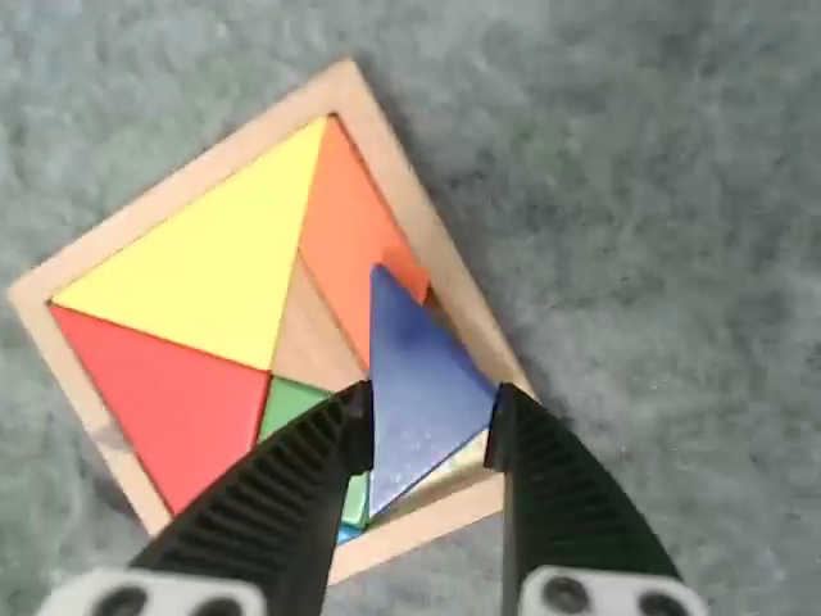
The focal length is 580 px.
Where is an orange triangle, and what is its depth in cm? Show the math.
Pixel: (352, 234)
Endpoints: (306, 265), (391, 217)
Size in pixels = √((391 - 306)² + (265 - 217)²) = 98 px
True size ≈ 2.6 cm
Distance from the camera = focal length · true size / size in pixels = 580 · 2.6 / 98 = 15.4 cm
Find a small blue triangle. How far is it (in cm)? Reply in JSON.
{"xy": [431, 392], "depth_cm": 14.7}
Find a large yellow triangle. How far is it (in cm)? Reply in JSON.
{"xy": [200, 282], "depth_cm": 15.9}
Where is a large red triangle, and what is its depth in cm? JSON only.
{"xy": [186, 404], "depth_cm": 16.5}
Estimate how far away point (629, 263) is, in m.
0.146
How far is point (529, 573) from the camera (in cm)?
7.8
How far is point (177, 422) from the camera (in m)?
0.166
